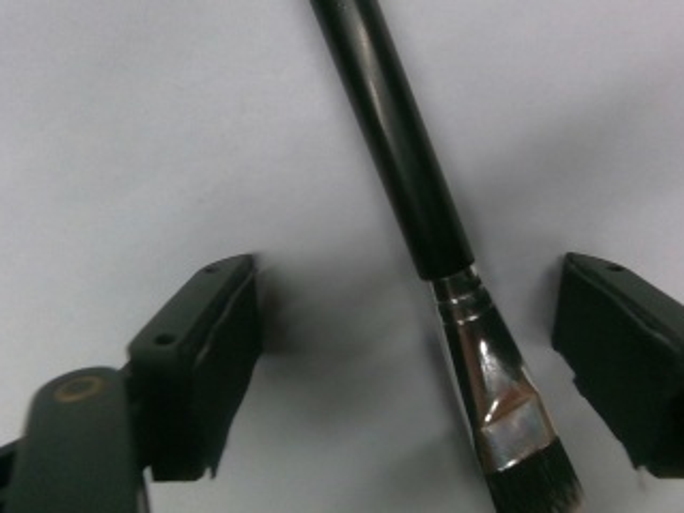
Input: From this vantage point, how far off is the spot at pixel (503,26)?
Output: about 9.1 centimeters
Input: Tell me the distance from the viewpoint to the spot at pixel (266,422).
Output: about 10.9 centimeters
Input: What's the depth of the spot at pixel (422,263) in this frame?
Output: about 8.1 centimeters
